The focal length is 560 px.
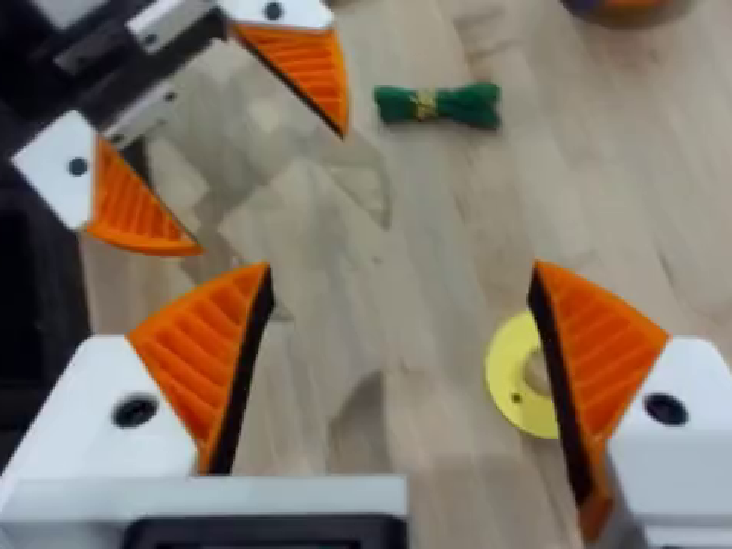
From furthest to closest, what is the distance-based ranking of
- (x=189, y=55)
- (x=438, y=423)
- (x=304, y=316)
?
(x=304, y=316)
(x=438, y=423)
(x=189, y=55)

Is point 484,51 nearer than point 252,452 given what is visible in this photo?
No

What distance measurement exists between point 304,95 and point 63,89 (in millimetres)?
122

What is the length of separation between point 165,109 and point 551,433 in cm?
33.0

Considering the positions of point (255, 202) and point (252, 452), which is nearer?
point (252, 452)

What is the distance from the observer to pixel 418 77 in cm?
48.6

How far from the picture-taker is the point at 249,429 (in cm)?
43.6

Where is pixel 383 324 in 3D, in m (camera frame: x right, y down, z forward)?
(0.014, 0.039, 0.440)

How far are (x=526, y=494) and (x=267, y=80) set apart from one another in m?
0.406

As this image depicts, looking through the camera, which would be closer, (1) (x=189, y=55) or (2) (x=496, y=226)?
(1) (x=189, y=55)

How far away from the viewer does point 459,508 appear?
0.399 metres

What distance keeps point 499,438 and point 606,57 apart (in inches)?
12.99

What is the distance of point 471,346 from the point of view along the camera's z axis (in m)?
0.425

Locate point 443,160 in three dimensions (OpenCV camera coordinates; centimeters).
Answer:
(6.5, -9.6, 46.5)

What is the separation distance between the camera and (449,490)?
1.321 feet

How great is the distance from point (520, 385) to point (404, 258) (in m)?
0.133

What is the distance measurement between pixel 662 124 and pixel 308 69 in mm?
310

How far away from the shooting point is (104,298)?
478mm

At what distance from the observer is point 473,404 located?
41.5cm

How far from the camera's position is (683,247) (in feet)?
1.378

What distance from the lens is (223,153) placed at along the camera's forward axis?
0.495 meters

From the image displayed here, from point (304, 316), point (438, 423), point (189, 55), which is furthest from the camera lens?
point (304, 316)

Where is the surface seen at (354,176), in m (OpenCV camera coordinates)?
(-0.010, -0.084, 0.473)
